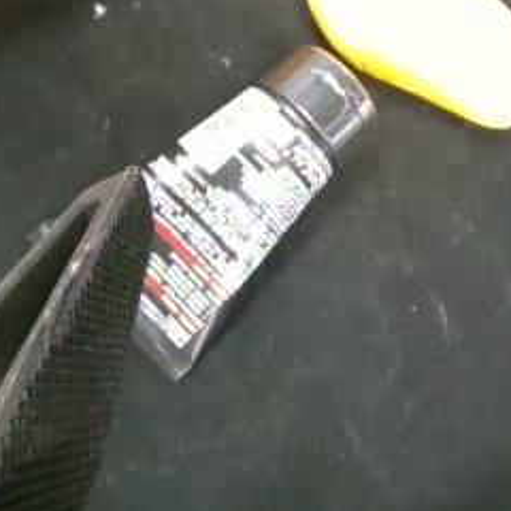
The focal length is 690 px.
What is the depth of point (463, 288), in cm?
31.3
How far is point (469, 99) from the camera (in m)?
0.310
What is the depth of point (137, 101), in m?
0.285
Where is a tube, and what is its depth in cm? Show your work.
Pixel: (241, 175)
Endpoints: (169, 155), (280, 237)
Span in the image = √((280 − 169)² + (237 − 155)²) = 138 px
Physical span ≈ 5.2 cm
Distance from the camera = focal length × physical span / span in the image = 690 × 5.2 / 138 = 26.0 cm
